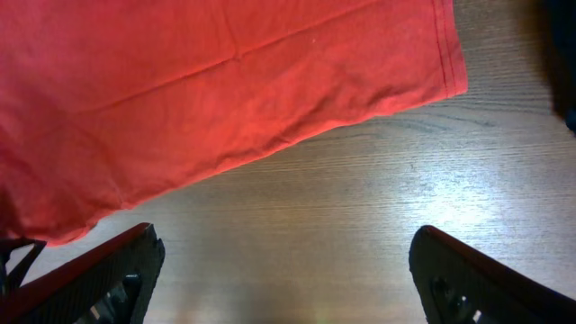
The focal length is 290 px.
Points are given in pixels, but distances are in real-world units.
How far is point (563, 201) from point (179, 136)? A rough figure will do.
Just about 37 cm.
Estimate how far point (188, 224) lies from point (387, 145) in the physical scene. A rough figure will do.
approx 23 cm
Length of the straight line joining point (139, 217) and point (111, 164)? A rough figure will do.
Best guess: 7 cm.
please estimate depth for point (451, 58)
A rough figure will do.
About 23 cm.
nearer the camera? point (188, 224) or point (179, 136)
Point (179, 136) is nearer.
